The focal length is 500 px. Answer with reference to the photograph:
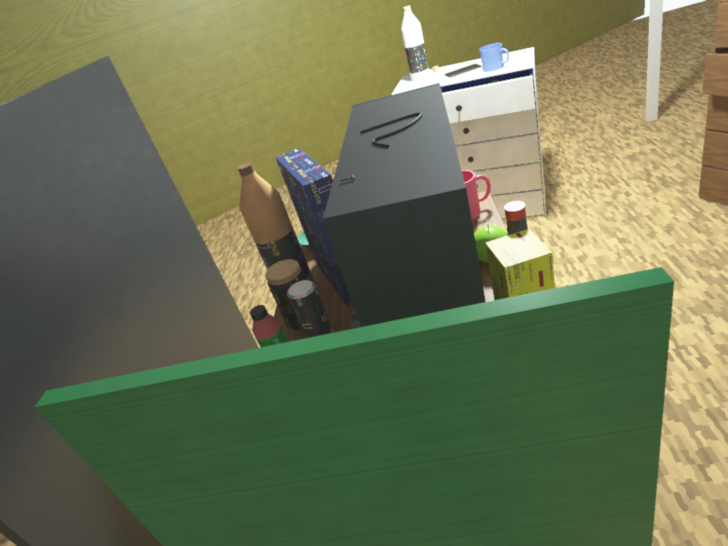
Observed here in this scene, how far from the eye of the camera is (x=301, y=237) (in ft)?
4.320

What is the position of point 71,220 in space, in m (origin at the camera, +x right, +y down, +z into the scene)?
(-0.531, -0.095, 0.915)

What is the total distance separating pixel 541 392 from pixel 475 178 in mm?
810

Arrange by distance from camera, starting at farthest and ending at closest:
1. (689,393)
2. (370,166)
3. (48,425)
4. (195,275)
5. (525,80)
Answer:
(525,80), (689,393), (195,275), (48,425), (370,166)

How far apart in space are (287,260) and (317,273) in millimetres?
194

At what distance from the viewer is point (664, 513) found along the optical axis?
1.214m

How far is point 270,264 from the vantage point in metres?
1.079

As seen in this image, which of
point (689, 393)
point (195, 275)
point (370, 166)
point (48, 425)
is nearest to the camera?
point (370, 166)

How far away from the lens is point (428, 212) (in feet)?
1.997

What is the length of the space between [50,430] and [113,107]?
0.705 meters

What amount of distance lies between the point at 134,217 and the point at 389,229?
72.5 centimetres

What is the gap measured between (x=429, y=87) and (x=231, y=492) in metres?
0.779

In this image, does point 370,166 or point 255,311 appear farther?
point 255,311

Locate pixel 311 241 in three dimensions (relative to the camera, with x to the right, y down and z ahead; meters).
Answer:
(-0.117, -0.070, 1.126)

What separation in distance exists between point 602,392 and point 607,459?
3.85 inches

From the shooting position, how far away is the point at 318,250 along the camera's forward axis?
3.588ft

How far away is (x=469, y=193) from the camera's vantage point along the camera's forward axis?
46.13 inches

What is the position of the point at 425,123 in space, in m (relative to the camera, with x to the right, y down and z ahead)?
(0.099, -0.240, 0.810)

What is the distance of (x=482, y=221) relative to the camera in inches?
46.83

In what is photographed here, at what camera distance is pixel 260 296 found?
2.516m

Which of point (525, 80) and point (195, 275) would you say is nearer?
point (195, 275)

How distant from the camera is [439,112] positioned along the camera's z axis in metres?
0.836
